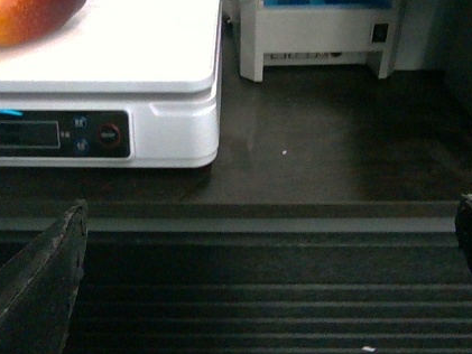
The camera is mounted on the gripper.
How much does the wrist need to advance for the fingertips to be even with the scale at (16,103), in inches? 8.1in
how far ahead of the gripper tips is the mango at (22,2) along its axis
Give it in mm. 265mm
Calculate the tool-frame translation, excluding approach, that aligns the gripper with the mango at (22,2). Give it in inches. left: 6.6in, down: 1.1in
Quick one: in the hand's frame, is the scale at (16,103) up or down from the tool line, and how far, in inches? down: 3.3in
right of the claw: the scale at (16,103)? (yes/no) no
